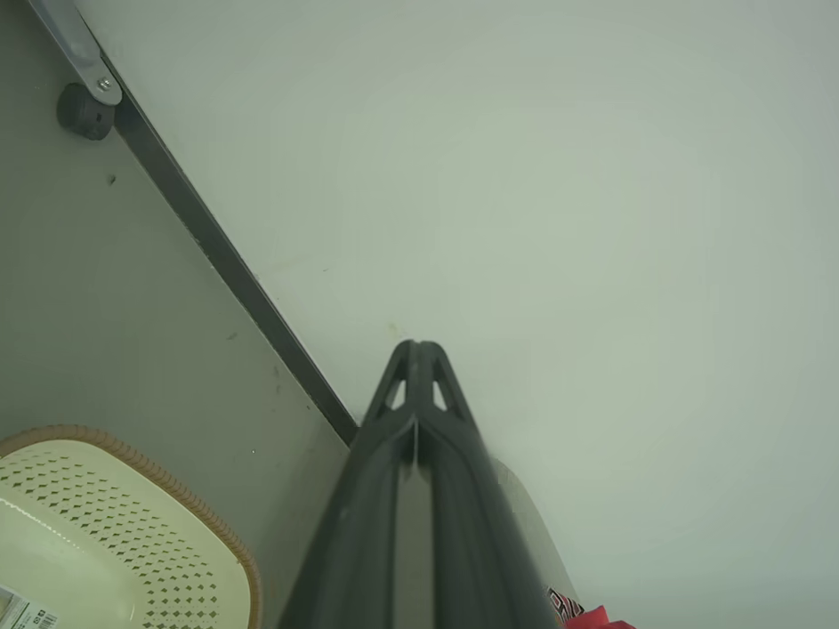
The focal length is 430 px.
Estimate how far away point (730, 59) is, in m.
0.428
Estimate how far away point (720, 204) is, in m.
0.509
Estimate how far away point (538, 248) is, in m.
0.572
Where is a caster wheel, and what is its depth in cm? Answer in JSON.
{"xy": [82, 112], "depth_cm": 48.3}
